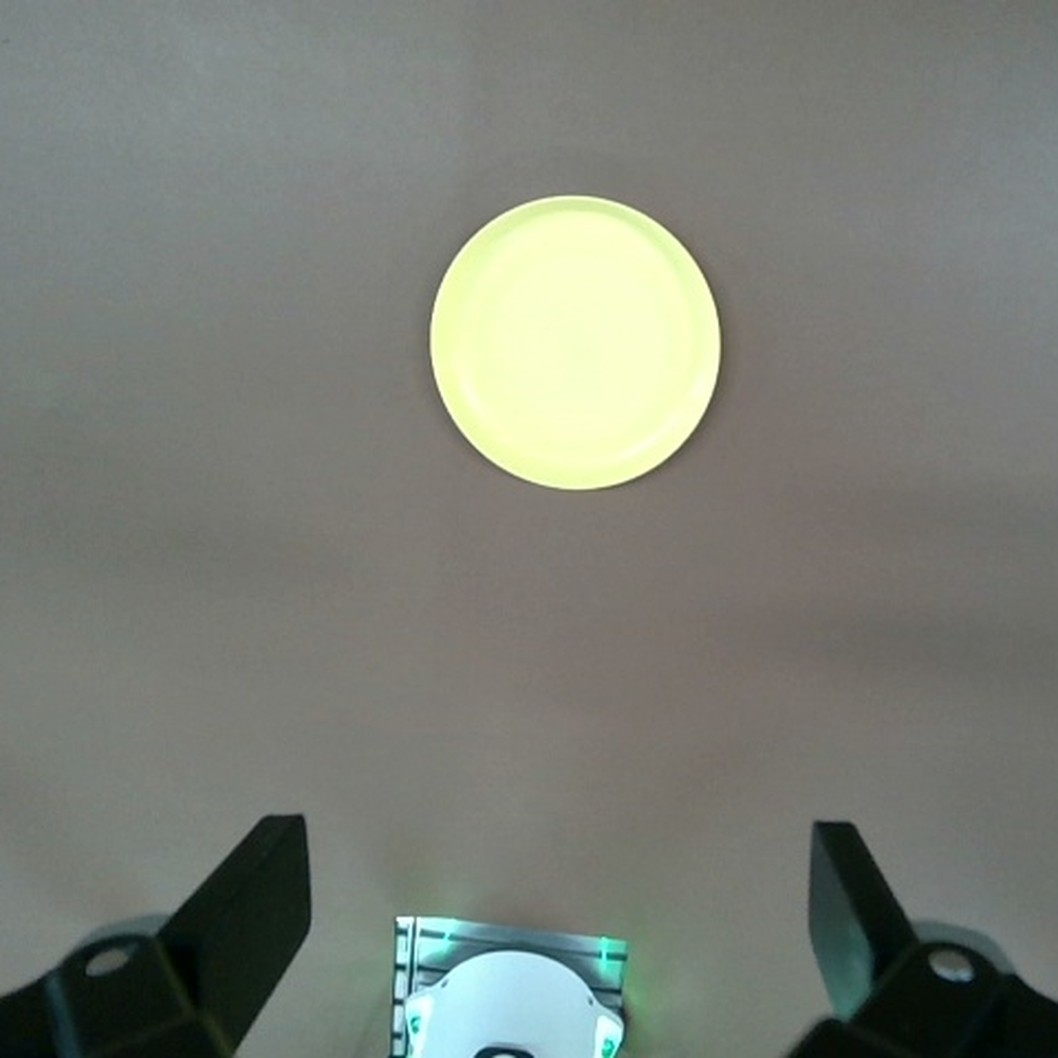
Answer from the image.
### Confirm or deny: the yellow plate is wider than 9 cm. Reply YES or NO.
YES.

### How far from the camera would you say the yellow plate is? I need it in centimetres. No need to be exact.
~56 cm.

